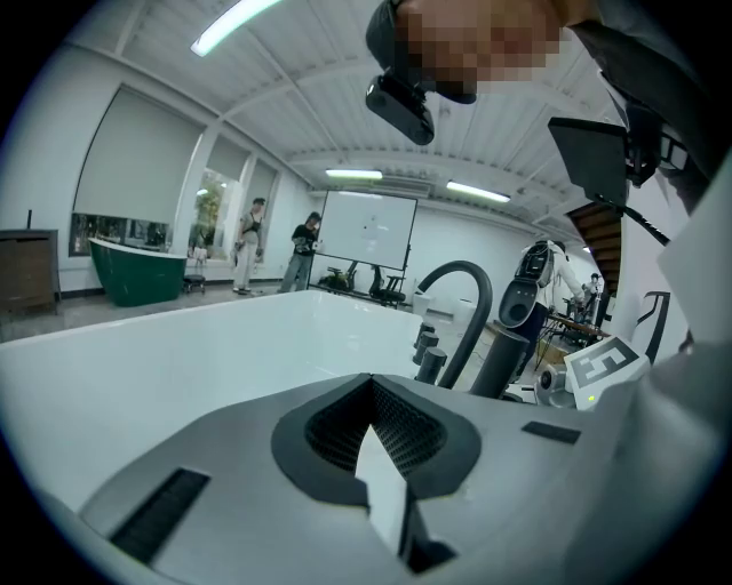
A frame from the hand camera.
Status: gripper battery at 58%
Q: How far is the point at <408, 161> from where the picture was taken (cm)? Number only.
A: 238
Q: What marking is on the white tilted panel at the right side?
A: A black and white square marker pattern.
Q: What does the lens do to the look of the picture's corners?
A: They are dark, from a fisheye lens.
Q: From the camera's point of view, how much farther is the whiteboard seen at <367, 235> than the point at <249, 346> (cm)? Number only.
A: 142
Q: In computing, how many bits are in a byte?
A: Eight bits.
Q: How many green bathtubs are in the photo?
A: There is one green bathtub.
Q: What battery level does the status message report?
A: 58%
